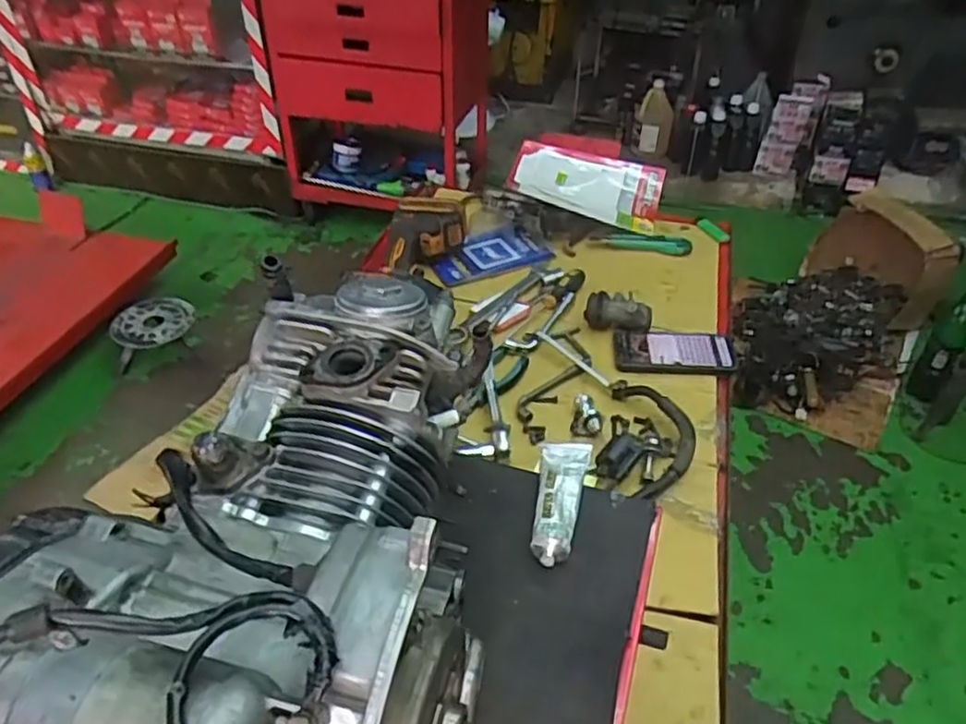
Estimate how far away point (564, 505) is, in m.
0.610
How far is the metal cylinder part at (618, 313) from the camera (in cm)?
109.0
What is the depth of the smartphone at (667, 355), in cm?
102.8
